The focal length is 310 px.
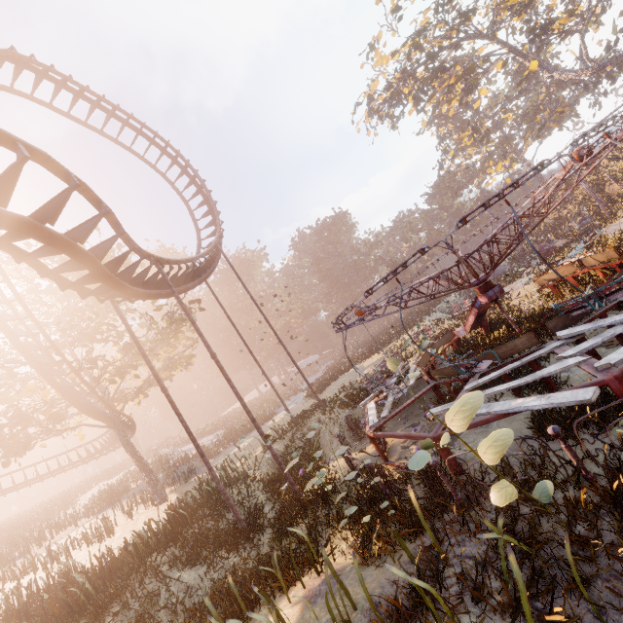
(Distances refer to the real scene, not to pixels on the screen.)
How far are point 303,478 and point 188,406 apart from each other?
57.7m

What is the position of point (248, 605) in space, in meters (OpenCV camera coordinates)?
(-1.28, 6.02, 6.37)

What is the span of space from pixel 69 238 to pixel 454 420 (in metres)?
8.21

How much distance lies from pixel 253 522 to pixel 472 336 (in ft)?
37.7

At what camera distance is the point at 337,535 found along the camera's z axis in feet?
24.7

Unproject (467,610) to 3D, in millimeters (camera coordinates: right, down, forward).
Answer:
(1836, 3517, 3660)

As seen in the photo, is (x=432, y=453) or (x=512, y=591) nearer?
(x=512, y=591)

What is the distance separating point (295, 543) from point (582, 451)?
6.84 metres

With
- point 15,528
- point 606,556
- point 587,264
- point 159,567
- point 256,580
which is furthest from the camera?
point 15,528

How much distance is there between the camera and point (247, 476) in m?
13.8

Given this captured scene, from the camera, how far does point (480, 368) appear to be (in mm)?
6500

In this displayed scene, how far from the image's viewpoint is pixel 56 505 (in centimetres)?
3494

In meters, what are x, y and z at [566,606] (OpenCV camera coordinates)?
(2.91, 3.38, 3.56)

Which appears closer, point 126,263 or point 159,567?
point 159,567

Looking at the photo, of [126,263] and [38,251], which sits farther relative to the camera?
[126,263]

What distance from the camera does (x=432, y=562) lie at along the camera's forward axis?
4699 mm

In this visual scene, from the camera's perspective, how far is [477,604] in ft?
12.6

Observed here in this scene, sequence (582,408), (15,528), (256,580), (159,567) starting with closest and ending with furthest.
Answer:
(582,408) → (256,580) → (159,567) → (15,528)

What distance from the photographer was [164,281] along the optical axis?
40.6 ft

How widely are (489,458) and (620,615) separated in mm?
1875

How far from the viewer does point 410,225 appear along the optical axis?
73000 mm

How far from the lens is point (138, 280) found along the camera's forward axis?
35.0 feet

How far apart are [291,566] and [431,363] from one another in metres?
8.55
